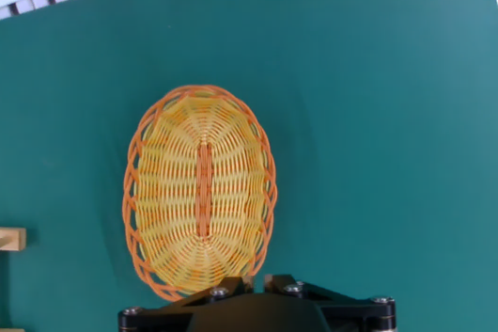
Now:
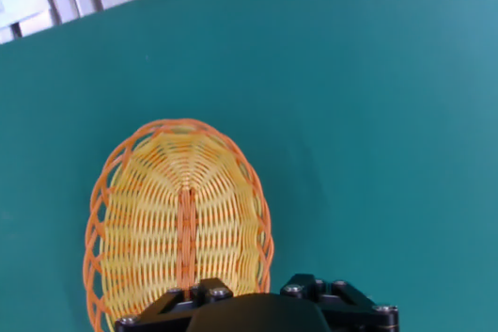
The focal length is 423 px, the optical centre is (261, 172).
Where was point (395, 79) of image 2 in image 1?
[381, 55]
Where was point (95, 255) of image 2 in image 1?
[131, 196]
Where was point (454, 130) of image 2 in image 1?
[426, 100]
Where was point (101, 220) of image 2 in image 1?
[135, 168]
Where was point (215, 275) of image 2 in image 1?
[227, 214]
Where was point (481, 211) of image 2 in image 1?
[442, 167]
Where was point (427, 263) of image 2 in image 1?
[396, 208]
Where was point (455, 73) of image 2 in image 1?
[430, 53]
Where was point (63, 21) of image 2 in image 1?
out of view
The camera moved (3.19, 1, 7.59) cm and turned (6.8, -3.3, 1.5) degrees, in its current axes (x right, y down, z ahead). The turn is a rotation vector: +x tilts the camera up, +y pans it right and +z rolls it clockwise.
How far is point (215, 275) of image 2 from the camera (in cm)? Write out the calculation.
In image 1: (227, 214)
Lens distortion: small
Without the rotation = (227, 214) rotated by (-6.8, 3.3, -1.5) degrees = (253, 266)
Shift in x = 253 - 215 = 38 px
Pixels from centre = 253 - 261 = -8 px
Depth = (focal length * move right - pixels from centre * move ahead) / shift = (423 * 3.19 - (-8) * 7.59) / 38 = (1349.37 - (-60.72)) / 38 = 1410.09 / 38 = 37.1 cm
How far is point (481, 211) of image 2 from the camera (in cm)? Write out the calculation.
In image 1: (442, 167)
Lens distortion: small
Without the rotation = (442, 167) rotated by (-6.8, 3.3, -1.5) degrees = (473, 213)
Shift in x = 473 - 481 = -8 px, too small to triangulate
Depth ≈ 37.3 cm
